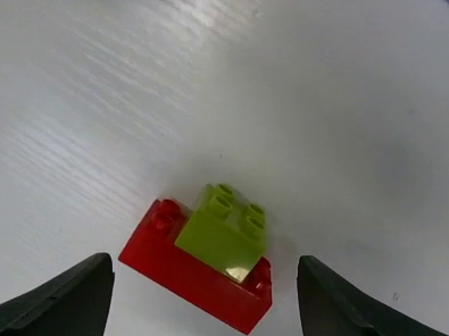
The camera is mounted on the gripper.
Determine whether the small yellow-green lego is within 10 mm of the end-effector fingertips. no
